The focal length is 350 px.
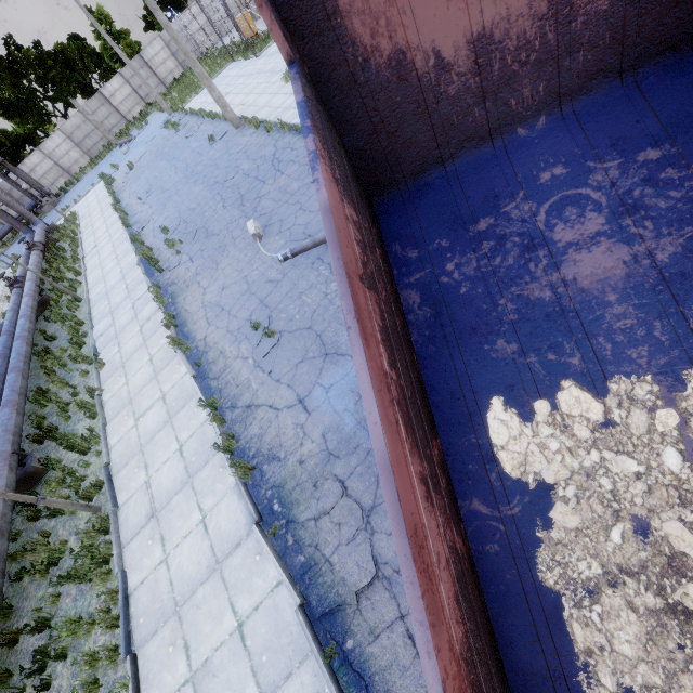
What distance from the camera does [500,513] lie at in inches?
100

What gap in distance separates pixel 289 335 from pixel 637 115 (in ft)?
22.2

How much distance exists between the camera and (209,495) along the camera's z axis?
690 centimetres

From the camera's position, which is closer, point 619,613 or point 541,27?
point 619,613

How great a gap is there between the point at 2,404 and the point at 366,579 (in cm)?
1290

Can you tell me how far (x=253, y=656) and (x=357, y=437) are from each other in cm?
343

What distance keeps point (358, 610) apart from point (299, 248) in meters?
7.97

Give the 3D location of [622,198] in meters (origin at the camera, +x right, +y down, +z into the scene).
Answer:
(2.07, -1.11, 2.61)

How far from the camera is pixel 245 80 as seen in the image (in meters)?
23.8

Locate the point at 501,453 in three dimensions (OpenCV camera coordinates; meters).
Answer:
(1.16, 0.80, 2.59)

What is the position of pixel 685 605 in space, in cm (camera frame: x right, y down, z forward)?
(197, 150, 201)

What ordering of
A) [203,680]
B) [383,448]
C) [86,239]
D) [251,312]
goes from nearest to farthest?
[383,448], [203,680], [251,312], [86,239]

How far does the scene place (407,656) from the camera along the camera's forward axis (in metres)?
4.20

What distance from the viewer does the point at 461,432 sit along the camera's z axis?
276 cm

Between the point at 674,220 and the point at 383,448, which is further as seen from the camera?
the point at 674,220

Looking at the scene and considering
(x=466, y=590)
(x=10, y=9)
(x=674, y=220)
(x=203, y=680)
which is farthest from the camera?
(x=10, y=9)

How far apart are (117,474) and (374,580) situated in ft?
23.5

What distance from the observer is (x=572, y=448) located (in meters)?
2.41

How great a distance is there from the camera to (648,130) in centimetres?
262

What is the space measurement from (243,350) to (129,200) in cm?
1966

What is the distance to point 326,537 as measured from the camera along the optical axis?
5.39 metres

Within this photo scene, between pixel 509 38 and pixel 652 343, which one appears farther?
pixel 509 38

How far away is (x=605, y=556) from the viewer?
7.33ft
